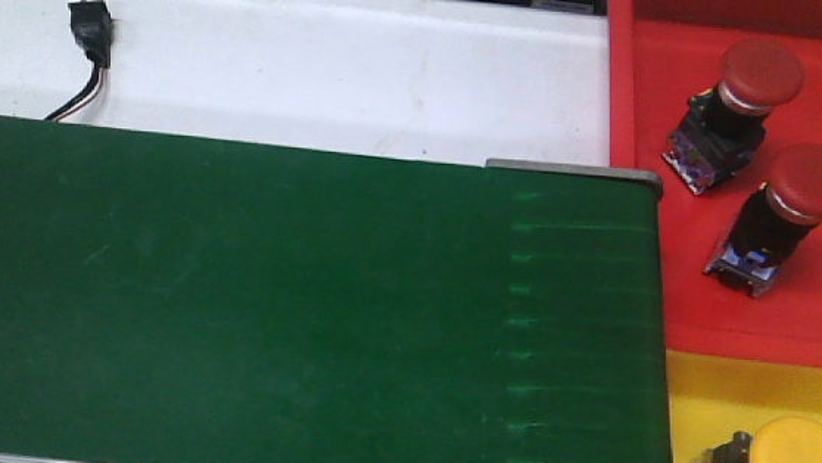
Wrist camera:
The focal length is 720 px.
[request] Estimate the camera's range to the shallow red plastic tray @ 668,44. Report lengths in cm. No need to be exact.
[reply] 44 cm
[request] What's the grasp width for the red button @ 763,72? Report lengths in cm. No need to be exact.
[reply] 4 cm
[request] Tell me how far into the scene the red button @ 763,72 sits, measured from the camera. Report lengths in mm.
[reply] 337 mm
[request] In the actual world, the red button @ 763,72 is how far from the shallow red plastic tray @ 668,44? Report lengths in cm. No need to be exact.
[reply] 12 cm
